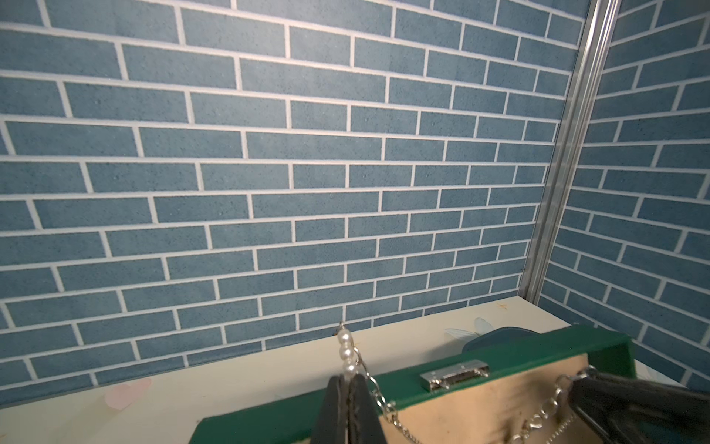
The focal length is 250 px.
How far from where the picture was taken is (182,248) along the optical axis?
1.178 ft

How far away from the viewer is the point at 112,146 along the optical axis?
306 millimetres

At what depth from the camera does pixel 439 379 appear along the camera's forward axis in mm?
113

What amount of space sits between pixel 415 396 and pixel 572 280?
2.108 feet

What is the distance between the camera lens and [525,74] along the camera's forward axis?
466mm

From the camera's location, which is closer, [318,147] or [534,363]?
[534,363]

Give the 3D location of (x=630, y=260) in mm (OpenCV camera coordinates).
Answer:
(526, 37, 459)

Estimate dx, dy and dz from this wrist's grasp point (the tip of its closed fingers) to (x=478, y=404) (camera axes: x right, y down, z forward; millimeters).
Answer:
(69, 32, 35)

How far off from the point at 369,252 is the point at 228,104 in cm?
31.1

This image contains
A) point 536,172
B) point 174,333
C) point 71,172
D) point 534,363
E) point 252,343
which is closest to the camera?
point 534,363

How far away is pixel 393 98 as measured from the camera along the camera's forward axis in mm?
399

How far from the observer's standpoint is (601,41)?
46.4 cm

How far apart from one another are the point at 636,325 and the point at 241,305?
712 mm

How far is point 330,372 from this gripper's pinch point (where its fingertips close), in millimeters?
332

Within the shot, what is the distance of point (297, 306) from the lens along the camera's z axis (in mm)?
448

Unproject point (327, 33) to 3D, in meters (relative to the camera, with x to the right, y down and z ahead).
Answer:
(-0.028, -0.265, 0.345)

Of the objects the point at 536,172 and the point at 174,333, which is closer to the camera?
the point at 174,333

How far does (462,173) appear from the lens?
0.485 metres

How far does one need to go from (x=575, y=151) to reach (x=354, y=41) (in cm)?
50.6

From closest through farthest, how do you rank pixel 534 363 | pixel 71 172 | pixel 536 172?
pixel 534 363 → pixel 71 172 → pixel 536 172

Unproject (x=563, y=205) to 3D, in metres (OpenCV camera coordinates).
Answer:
(0.485, -0.068, 0.554)

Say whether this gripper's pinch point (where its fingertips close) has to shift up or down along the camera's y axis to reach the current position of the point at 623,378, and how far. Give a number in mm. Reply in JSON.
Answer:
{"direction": "down", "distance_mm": 18}

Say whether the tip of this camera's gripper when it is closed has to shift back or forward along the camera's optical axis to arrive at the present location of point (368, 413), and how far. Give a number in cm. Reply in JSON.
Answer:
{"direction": "back", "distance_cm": 2.3}

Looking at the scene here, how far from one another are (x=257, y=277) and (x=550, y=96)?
2.132 ft

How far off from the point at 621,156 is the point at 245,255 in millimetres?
694

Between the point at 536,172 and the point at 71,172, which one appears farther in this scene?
the point at 536,172

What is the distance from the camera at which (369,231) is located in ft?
1.499
